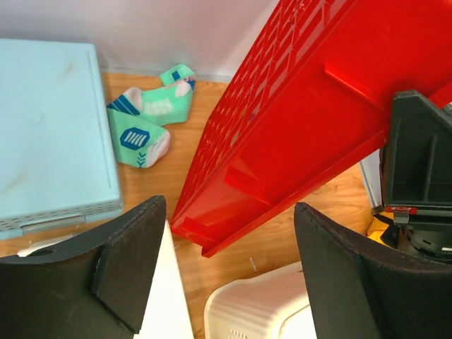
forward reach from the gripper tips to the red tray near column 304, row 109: 3.2 inches.
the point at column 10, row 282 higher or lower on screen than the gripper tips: Lower.
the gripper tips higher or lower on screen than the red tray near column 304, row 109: Lower.
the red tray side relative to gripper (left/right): Right.
